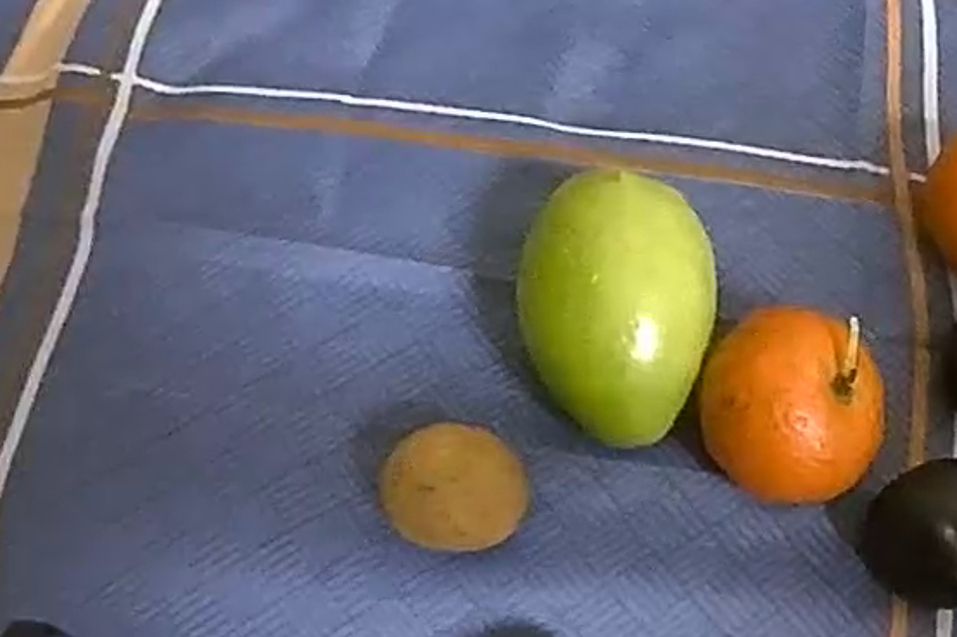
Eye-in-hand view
Question: Can the hand, opened 1 cm, get around the rough tan round fruit at (449, 489)?
Answer: no

Question: Can the hand, opened 4.9 cm, get around the green mango at (612, 294)?
Answer: yes

Question: Length of the green mango at (612, 294) (centimetres)?
Answer: Best guess, 5.2 cm.

